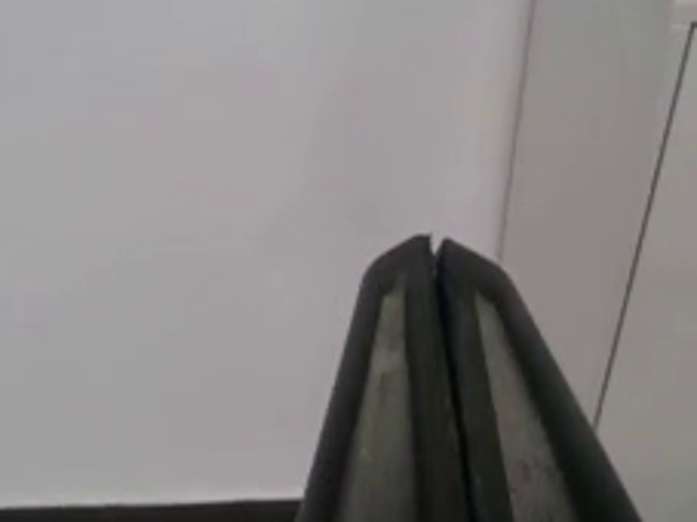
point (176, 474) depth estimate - 98 cm
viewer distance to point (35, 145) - 75 cm
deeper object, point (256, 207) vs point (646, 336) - point (256, 207)
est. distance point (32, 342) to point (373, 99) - 36 cm
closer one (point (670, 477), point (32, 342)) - point (670, 477)
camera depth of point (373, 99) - 75 cm
